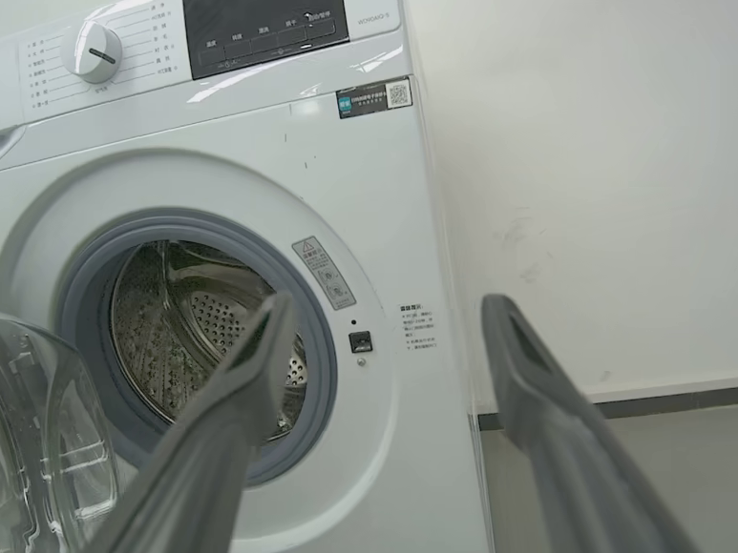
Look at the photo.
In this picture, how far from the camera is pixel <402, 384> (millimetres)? 481mm
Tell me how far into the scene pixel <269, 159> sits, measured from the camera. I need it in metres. 0.449m
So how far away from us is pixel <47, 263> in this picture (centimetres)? 54.7cm
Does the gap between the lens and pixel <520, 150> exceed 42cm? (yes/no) yes
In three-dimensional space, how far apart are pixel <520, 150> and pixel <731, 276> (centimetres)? 50.6cm
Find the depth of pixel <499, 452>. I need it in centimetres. 103.2cm
